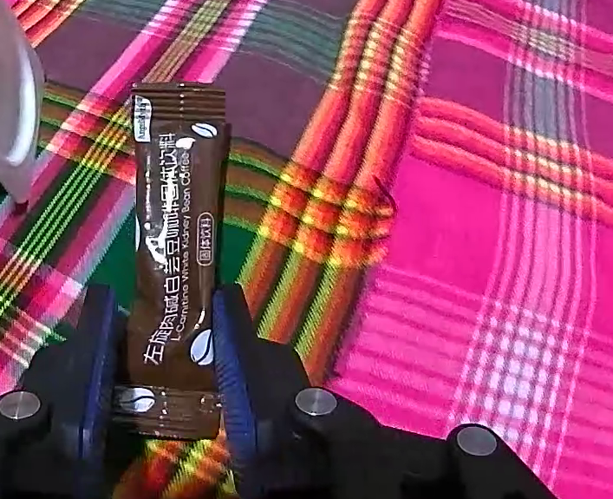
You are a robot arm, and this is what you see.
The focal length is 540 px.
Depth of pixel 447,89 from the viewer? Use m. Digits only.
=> 0.172
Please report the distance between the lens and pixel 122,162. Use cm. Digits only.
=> 15.2
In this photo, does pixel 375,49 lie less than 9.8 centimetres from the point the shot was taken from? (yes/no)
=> No
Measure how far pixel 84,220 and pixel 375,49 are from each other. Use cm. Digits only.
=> 11.3
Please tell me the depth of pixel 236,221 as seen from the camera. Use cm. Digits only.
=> 14.3
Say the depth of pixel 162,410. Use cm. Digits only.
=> 11.2
